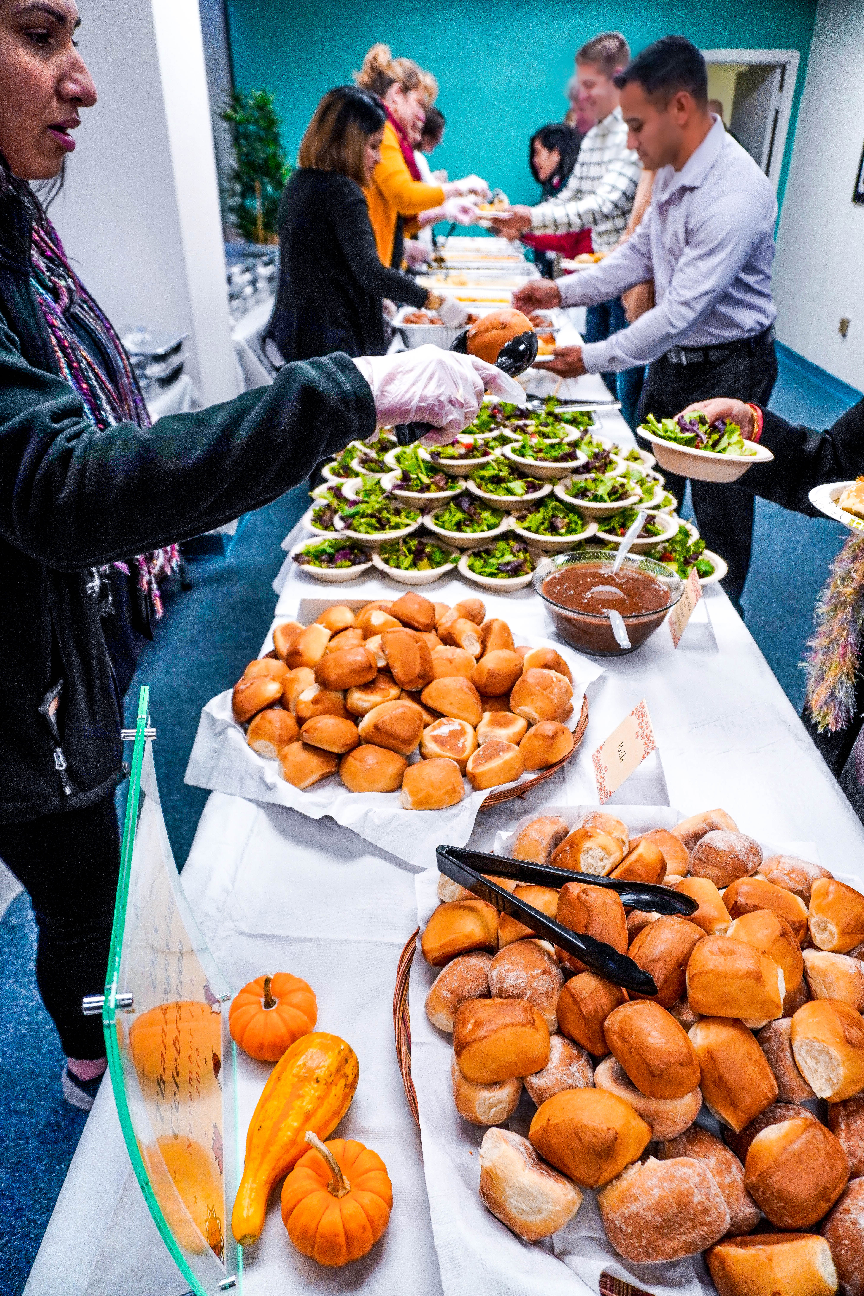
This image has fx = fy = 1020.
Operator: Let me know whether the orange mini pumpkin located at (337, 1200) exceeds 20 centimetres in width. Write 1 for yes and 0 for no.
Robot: 0
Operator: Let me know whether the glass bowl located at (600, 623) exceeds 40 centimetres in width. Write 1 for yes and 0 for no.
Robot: 0
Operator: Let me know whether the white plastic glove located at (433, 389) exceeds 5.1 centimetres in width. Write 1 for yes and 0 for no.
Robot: 1
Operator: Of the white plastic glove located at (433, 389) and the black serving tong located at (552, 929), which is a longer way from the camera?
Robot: The white plastic glove
